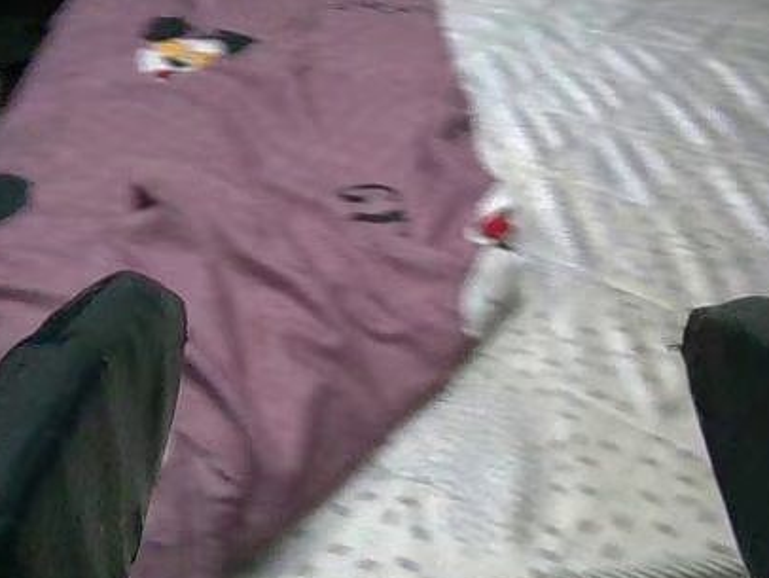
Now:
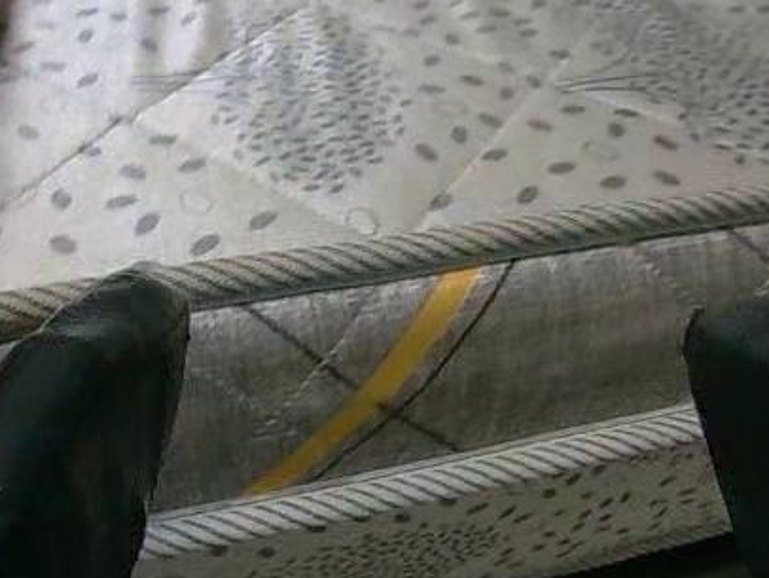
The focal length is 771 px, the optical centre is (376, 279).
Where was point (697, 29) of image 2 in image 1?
out of view
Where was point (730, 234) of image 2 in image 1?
out of view
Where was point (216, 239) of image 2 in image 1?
hidden
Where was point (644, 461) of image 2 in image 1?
out of view
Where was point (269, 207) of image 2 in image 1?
out of view
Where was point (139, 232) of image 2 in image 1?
[703, 526]
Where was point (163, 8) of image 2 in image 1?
[644, 348]
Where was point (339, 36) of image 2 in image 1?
out of view
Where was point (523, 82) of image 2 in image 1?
out of view
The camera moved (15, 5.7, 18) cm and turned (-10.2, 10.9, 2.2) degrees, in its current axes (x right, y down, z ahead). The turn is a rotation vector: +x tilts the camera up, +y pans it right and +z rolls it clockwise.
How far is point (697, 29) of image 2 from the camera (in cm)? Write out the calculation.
Match in image 1: out of view, so can't triangulate
Estimated depth ≈ 31.3 cm
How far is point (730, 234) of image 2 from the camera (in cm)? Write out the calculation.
Match in image 1: out of view, so can't triangulate
Estimated depth ≈ 23.8 cm
